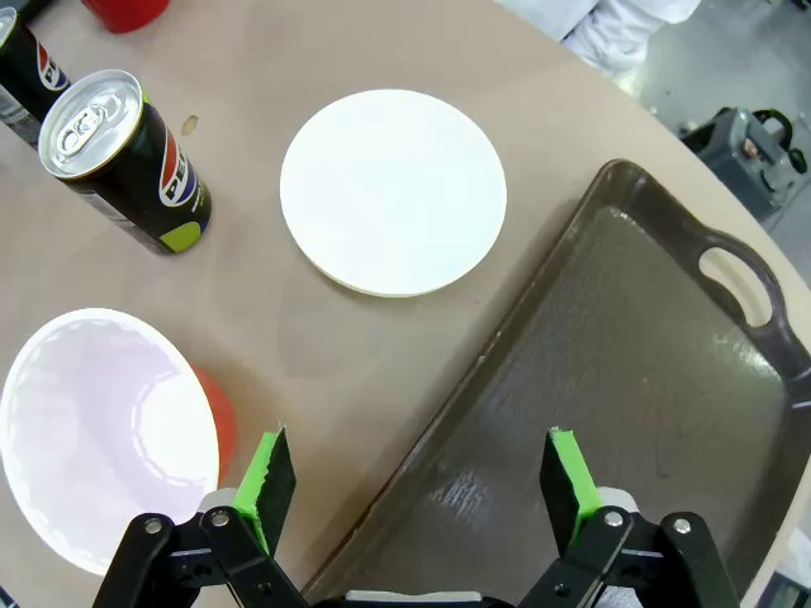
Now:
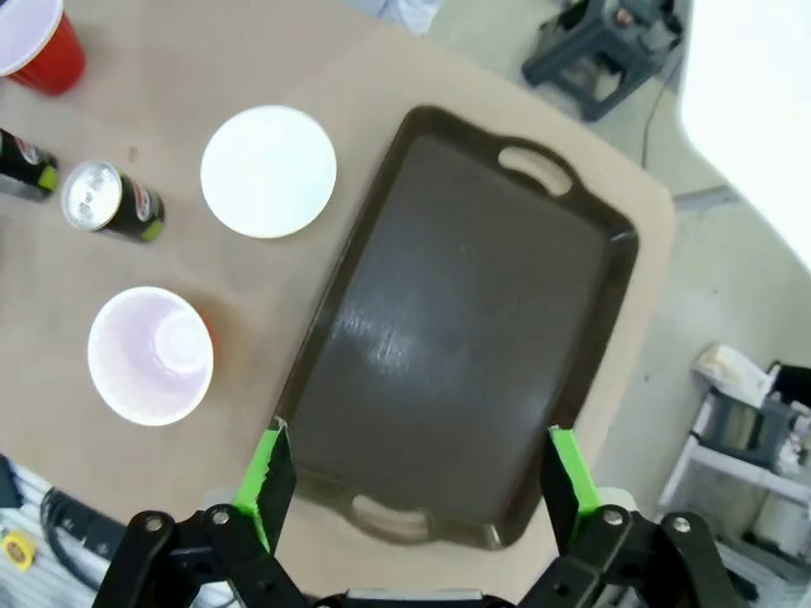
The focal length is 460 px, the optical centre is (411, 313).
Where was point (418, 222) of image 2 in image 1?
[593, 329]
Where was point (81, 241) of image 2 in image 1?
[82, 224]
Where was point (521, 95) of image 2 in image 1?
[721, 187]
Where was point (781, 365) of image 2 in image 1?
out of view
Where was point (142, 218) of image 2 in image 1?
[167, 202]
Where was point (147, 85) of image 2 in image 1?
[239, 44]
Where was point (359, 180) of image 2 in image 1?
[519, 247]
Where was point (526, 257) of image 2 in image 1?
[712, 406]
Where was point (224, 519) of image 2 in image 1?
on the gripper
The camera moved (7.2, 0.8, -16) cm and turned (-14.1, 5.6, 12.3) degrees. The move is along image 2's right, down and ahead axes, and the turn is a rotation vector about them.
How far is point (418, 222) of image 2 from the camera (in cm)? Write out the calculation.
Match in image 1: (593, 329)
Lens distortion: too large to triangulate
Depth by eye ≈ 43.3 cm
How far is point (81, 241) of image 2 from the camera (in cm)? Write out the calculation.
Match in image 1: (82, 224)
Lens distortion: too large to triangulate
Depth by eye ≈ 36.6 cm
